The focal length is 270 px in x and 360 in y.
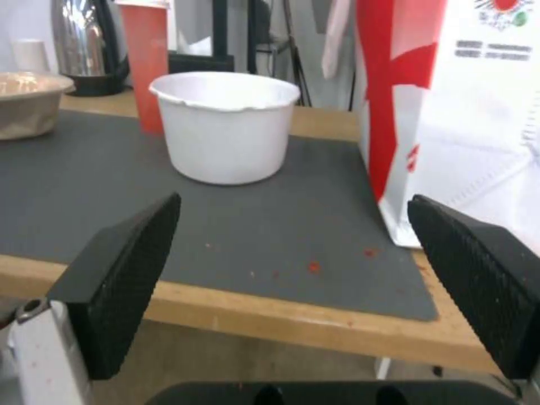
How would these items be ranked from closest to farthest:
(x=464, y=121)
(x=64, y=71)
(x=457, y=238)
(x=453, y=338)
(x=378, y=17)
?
(x=457, y=238), (x=453, y=338), (x=464, y=121), (x=378, y=17), (x=64, y=71)

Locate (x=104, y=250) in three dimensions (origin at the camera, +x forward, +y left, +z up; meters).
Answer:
(0.078, 0.047, -0.011)

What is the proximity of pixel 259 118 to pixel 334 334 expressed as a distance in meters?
0.218

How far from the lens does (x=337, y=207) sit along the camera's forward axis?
14.43 inches

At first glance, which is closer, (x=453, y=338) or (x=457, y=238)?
(x=457, y=238)

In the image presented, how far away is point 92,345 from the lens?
0.066 metres

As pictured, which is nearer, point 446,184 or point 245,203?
point 446,184

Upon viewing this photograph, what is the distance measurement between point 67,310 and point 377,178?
32.6 cm

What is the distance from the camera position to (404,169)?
286mm

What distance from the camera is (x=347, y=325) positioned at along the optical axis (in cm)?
21.9

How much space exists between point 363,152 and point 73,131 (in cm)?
53.2

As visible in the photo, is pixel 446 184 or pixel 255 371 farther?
pixel 255 371

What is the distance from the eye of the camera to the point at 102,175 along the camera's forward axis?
1.282 feet

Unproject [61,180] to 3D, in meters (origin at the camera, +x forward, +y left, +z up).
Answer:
(0.371, 0.286, 0.020)

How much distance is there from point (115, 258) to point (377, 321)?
0.207 meters

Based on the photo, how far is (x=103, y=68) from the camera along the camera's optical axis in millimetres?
768

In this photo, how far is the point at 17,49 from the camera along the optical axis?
27.24 inches

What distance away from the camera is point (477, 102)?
0.813 feet

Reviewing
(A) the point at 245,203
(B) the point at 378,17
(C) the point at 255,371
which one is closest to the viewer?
(B) the point at 378,17

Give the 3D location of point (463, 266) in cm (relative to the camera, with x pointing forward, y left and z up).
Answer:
(8.9, -6.3, -1.6)

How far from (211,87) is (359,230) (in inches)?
13.81

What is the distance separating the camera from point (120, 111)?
662mm

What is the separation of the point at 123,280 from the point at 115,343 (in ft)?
0.041
